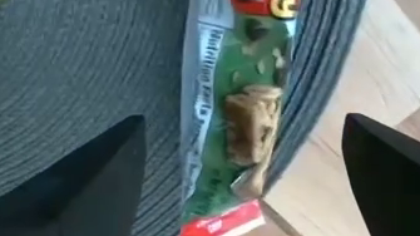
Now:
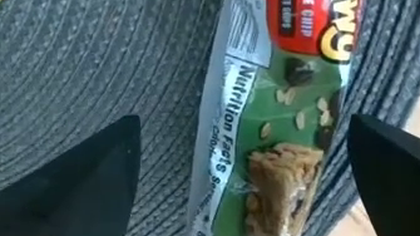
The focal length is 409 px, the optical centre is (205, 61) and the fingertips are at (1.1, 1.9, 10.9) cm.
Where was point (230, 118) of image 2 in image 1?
[206, 72]
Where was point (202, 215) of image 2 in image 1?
[192, 151]
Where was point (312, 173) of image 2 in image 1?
[274, 107]
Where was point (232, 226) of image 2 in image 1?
[217, 155]
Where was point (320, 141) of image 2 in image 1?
[277, 80]
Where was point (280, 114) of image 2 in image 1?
[245, 64]
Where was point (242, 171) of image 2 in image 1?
[220, 112]
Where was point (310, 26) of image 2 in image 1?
out of view
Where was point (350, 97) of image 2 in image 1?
[300, 46]
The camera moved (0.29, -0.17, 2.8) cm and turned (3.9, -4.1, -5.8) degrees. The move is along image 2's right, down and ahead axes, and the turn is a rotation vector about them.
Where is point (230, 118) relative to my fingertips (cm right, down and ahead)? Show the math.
In image 1: (206, 72)
Lens distortion: small, but there's too little parallax to triangulate reliably
Depth by eye ≈ 10.6 cm
Right of the camera = (x - centre x) * depth / focal length = (230 - 205) * 10.6 / 409 = 0.6 cm
Down from the camera = (y - centre y) * depth / focal length = (118 - 61) * 10.6 / 409 = 1.5 cm
From the fingertips = (right, down, depth) - fingertips = (0.6, 1.5, 10.6) - (1.1, 1.9, 10.9) = (-0.5, -0.4, -0.3) cm
If I closed now, would that point be between the fingertips? yes
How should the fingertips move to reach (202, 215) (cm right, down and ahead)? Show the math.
In image 1: (192, 151)
Lens distortion: small
With the camera's turn undone = (192, 151) rotated by (-3.9, 4.1, 5.8) degrees = (211, 180)
Disparity in y = 180 - 215 = -35 px
Pixels from centre = 180 - 61 = 119 px
Depth = (focal length * move down - pixels from centre * move ahead) / disparity = (409 * (-0.17) - 119 * 2.8) / (-35) = (-69.53 - 333.2) / (-35) = -402.73 / (-35) = 11.5 cm
Right of the camera = (x - centre x) * depth / focal length = (202 - 205) * 11.5 / 409 = -0.1 cm
Down from the camera = (y - centre y) * depth / focal length = (215 - 61) * 11.5 / 409 = 4.3 cm
From the fingertips = (right, down, depth) - fingertips = (-0.1, 4.3, 11.5) - (1.1, 1.9, 10.9) = (-1.2, 2.4, 0.6) cm
If I closed now, would that point be between the fingertips? no
